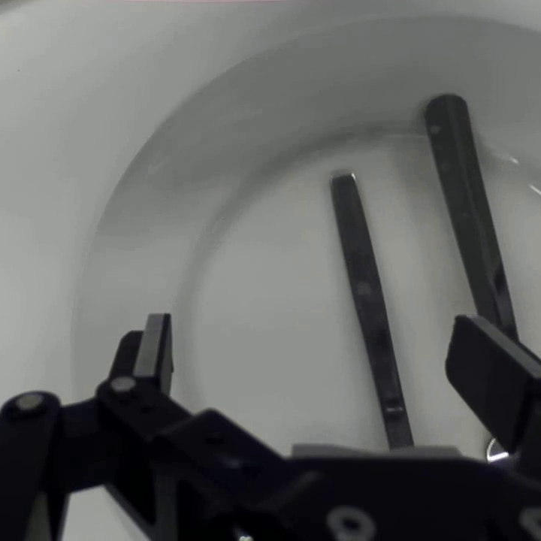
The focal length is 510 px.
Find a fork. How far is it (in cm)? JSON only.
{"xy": [460, 191], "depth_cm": 19.7}
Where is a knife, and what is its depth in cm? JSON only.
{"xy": [367, 288], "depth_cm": 20.9}
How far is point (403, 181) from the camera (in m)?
0.211
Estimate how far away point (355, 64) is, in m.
0.205
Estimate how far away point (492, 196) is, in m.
0.207
